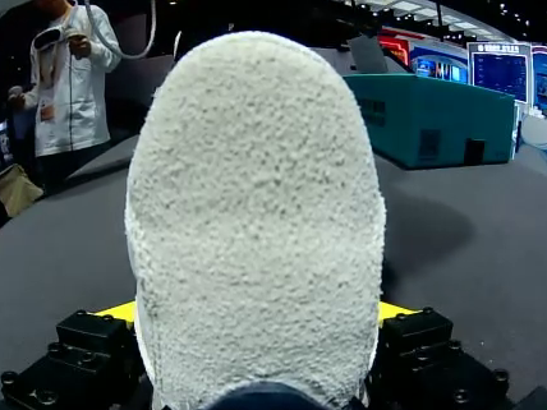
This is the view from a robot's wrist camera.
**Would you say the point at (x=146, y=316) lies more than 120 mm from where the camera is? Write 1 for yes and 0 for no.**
0

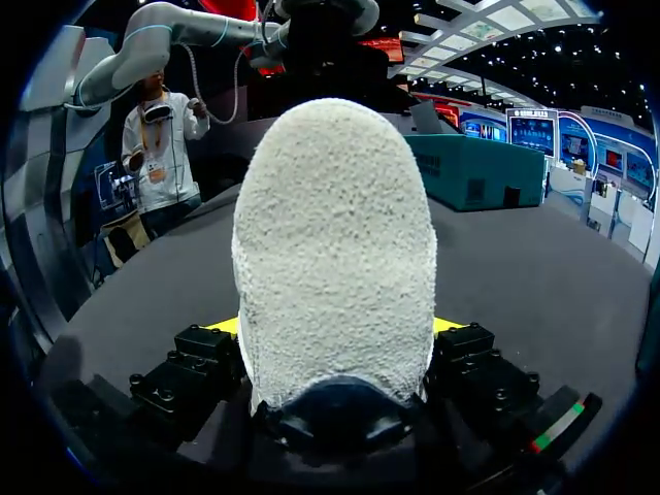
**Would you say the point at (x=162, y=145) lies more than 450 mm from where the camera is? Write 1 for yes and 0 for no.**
1

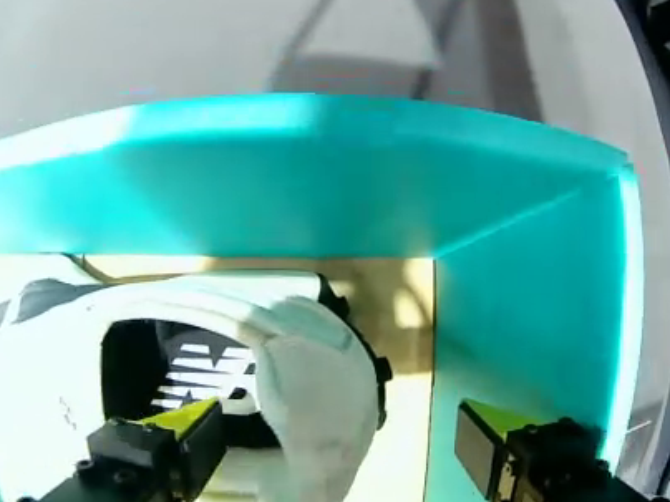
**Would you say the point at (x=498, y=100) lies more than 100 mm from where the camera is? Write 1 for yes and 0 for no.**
1

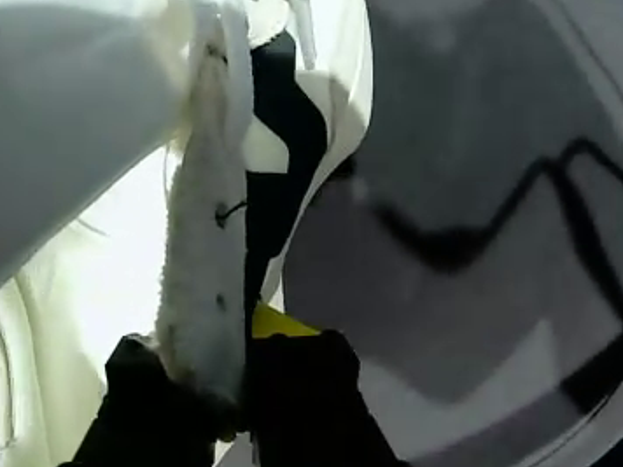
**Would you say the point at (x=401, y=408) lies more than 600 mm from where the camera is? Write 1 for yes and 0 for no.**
0

